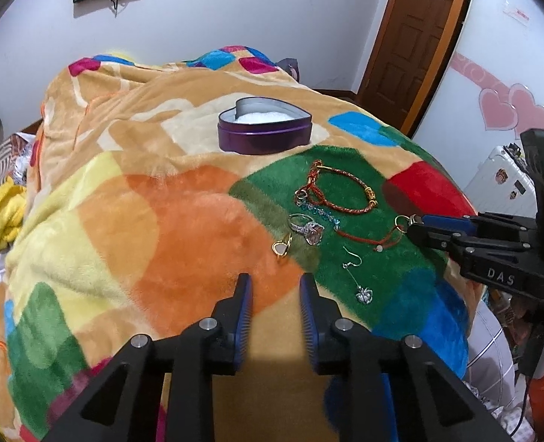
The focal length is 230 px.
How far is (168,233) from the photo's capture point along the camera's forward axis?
120mm

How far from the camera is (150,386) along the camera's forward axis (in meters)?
0.054

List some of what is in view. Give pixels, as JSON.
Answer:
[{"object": "silver stone ring", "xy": [309, 227]}, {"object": "small gold ring", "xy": [281, 248]}]

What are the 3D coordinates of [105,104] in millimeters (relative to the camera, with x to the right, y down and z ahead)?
(-358, -248, 350)

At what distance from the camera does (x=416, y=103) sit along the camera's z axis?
918 mm

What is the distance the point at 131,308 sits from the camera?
0.332 feet

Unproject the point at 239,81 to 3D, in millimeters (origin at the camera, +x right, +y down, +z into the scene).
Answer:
(-55, -231, 331)

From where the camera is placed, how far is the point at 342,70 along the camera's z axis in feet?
5.693

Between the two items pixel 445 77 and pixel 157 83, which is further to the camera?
pixel 445 77

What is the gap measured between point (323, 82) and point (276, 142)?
1995mm

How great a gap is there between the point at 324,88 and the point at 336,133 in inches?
77.18

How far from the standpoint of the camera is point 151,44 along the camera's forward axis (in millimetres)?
916

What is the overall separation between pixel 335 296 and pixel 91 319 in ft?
0.492

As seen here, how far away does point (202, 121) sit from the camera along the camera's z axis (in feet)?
0.872

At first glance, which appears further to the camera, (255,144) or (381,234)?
(255,144)

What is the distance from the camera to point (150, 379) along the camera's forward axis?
5.6 centimetres

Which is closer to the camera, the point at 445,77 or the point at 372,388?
the point at 372,388

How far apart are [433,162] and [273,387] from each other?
1.176 feet
